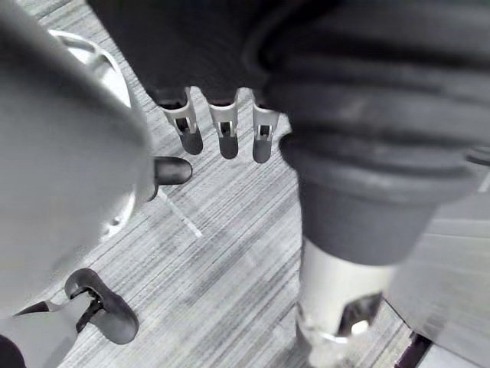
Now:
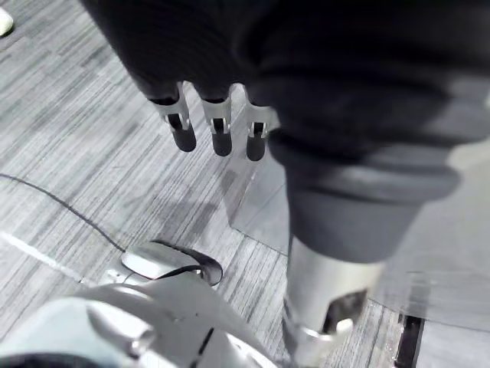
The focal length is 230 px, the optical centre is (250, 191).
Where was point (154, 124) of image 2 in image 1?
hidden
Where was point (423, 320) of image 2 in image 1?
[432, 342]
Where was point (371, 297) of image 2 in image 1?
[398, 312]
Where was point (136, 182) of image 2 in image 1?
hidden
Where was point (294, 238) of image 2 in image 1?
on the gripper
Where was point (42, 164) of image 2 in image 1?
hidden
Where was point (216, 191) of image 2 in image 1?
hidden
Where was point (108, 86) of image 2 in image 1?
hidden
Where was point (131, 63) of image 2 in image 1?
on the gripper
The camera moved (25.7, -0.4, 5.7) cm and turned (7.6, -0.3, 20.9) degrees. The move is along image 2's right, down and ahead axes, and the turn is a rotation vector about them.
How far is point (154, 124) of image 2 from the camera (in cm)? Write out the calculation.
Match in image 1: hidden, so can't triangulate
Depth by eye ≈ 64.2 cm
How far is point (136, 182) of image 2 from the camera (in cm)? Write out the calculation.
Match in image 1: hidden, so can't triangulate
Depth by eye ≈ 58.6 cm
